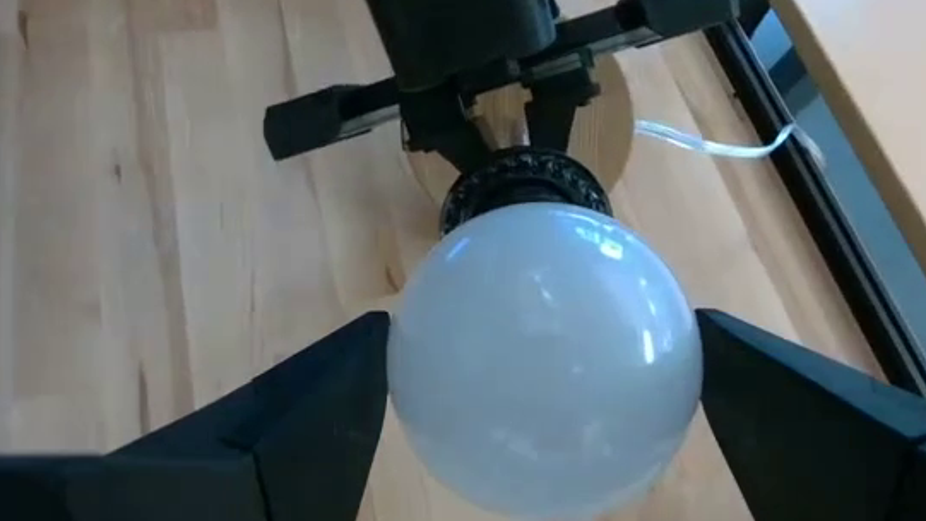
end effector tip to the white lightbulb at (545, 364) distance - 0.02 meters
